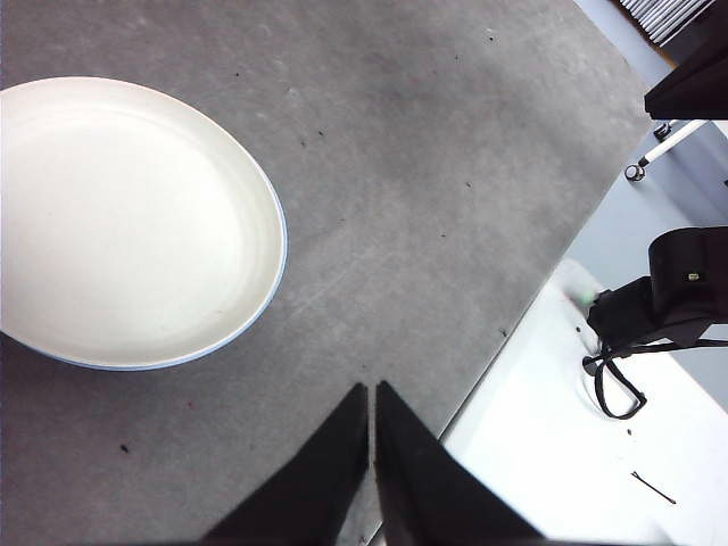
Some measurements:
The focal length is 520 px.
Between the spot at (167, 418) and the spot at (13, 490), the more distant from the lens is the spot at (167, 418).
The spot at (168, 468) and the spot at (167, 418) are three centimetres apart.
The spot at (303, 490) has a depth from the camera of eight centimetres.
